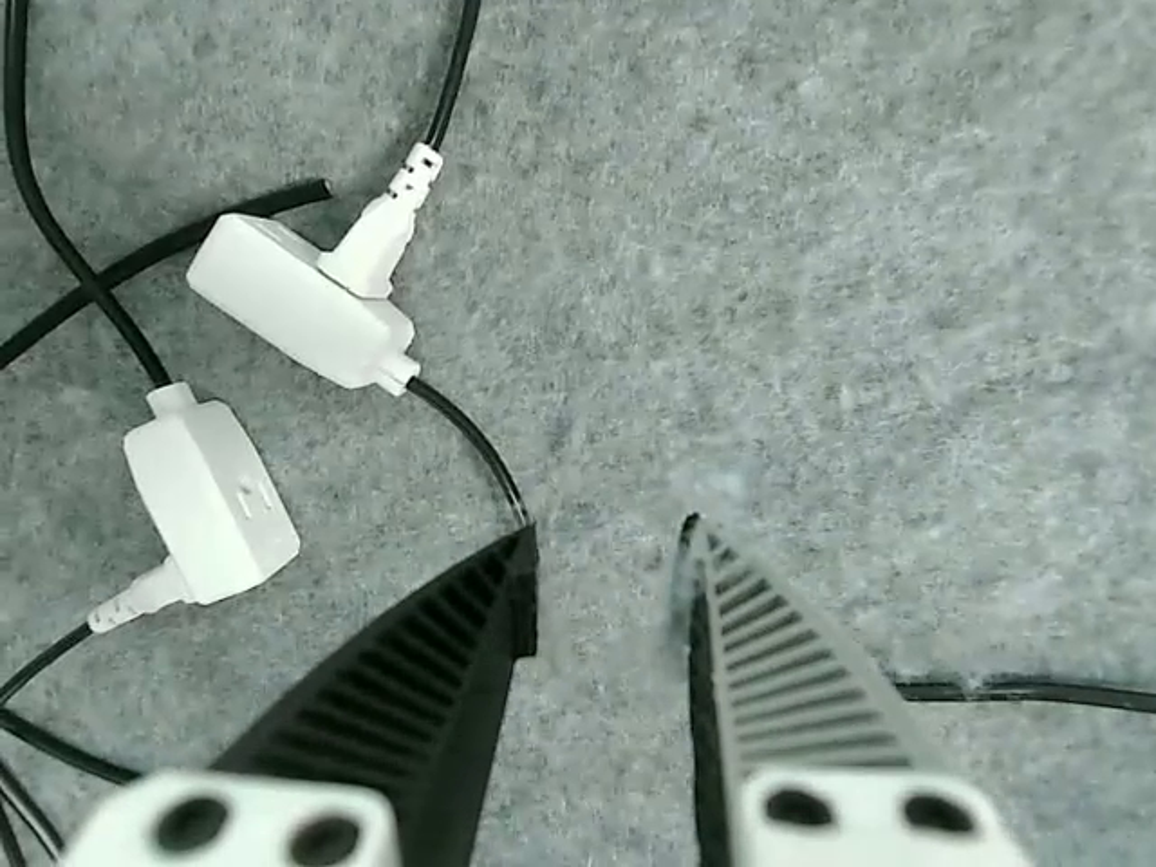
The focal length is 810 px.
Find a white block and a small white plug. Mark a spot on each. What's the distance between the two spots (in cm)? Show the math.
White block: at (210, 501), depth ≈ 20.3 cm
Small white plug: at (383, 221), depth ≈ 19.1 cm
Difference across the image ≈ 8.1 cm
Depth difference = 20.3 − 19.1 = 1.2 cm
Distance = √(difference across the image² + depth difference²) = √(8.1² + 1.2²) = 8.2 cm
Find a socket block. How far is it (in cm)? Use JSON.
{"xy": [298, 304], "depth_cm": 18.8}
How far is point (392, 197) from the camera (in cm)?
19.2
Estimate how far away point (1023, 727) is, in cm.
21.8
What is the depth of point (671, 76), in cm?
19.2
